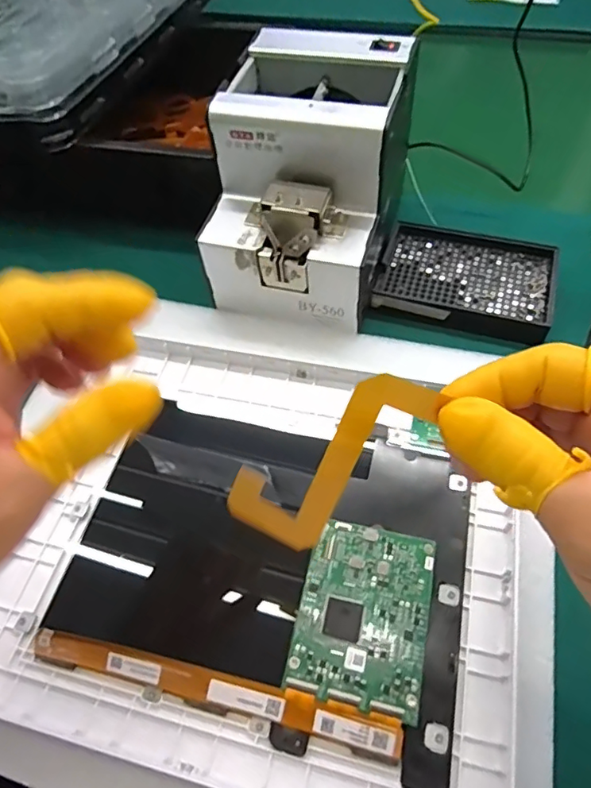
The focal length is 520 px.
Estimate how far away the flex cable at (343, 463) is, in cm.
20.3
